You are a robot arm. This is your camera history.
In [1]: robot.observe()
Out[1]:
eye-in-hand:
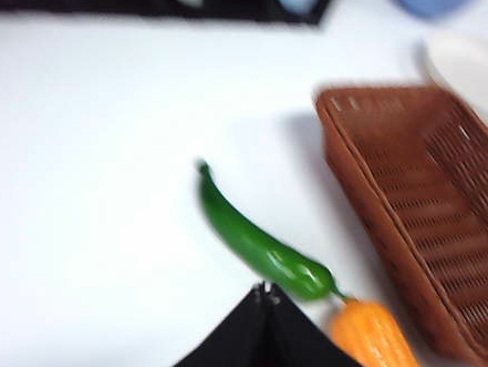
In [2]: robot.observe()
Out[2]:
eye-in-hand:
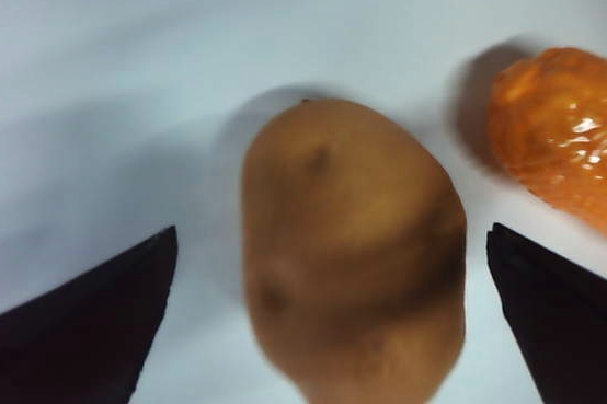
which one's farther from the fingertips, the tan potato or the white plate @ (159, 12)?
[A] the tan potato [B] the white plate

B

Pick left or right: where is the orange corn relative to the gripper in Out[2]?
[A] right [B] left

A

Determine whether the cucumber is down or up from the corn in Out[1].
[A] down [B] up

B

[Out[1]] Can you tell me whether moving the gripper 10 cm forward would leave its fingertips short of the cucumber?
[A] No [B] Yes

B

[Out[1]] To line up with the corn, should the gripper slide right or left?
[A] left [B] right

B

